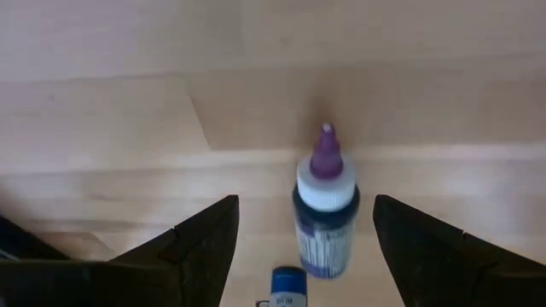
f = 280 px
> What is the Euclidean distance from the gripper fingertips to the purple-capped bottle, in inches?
1 inch
